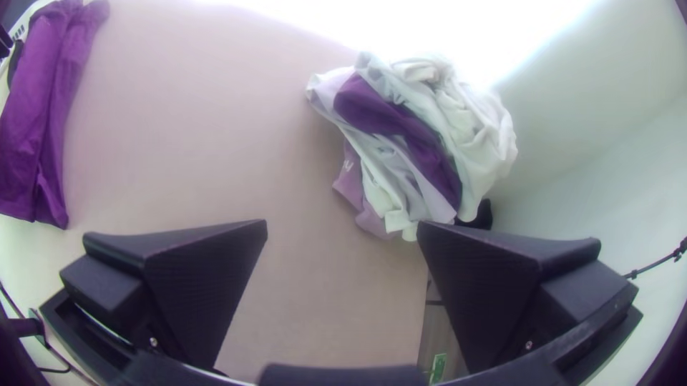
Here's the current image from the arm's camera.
camera range to the spot at pixel (507, 160)	10.4 inches
the spot at pixel (298, 279) range from camera	11.0 inches
depth reading for the spot at pixel (212, 318)	2.4 inches
the spot at pixel (398, 314) camera range	12.1 inches
the spot at pixel (317, 224) camera depth	12.6 inches
